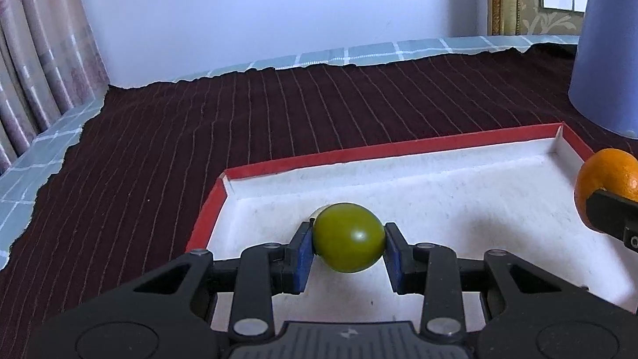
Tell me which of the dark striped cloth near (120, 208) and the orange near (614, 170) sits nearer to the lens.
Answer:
It looks like the orange is nearer.
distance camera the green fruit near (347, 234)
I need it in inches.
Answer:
5.1 inches, roughly.
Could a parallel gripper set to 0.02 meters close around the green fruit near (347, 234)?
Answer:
No.
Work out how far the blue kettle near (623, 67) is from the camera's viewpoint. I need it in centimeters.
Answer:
25.7 centimeters.
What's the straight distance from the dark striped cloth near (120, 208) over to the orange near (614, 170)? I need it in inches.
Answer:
I'd say 16.1 inches.
